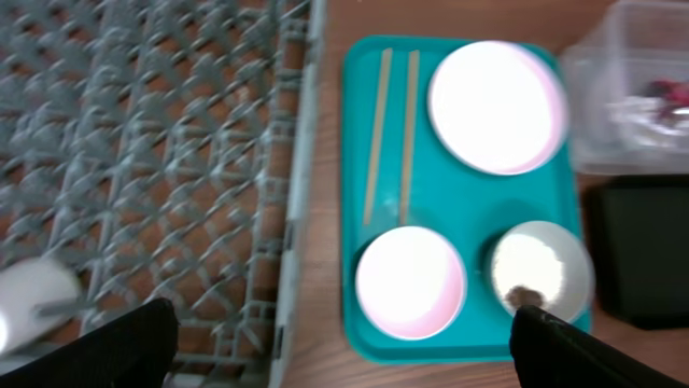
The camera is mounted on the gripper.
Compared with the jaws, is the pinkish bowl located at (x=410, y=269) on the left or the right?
Right, as far as I can tell.
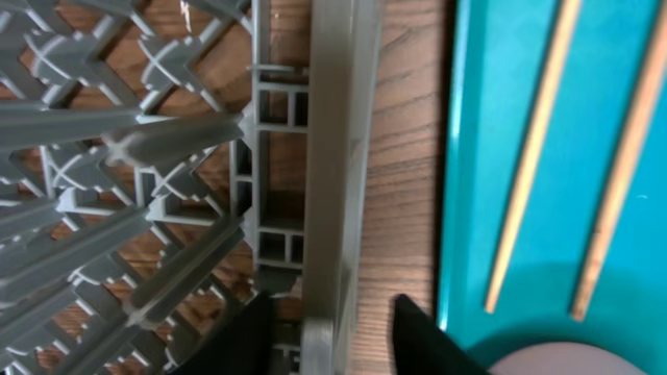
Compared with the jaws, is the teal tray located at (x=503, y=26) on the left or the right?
Right, as far as I can tell.
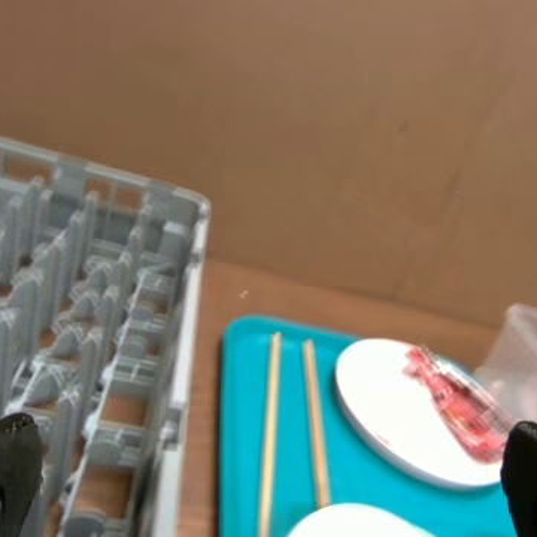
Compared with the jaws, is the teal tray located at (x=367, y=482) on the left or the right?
Right, as far as I can tell.
